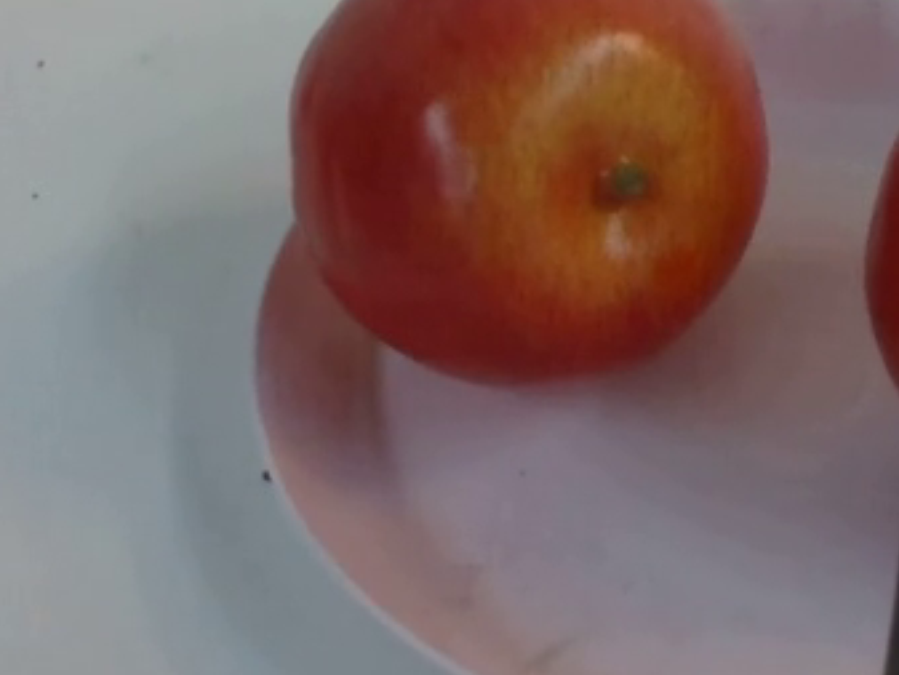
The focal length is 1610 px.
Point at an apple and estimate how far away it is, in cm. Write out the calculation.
Pixel: (529, 142)
Edge pixels: (292, 145), (766, 145)
Apparent size = 766 - 292 = 474 px
True size: about 7.1 cm
Distance from the camera = focal length * true size / apparent size = 1610 * 7.1 / 474 = 24.1 cm
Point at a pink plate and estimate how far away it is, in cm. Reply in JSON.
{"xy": [646, 556], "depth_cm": 26.6}
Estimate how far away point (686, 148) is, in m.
0.229
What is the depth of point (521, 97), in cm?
22.2
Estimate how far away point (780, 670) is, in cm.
24.7
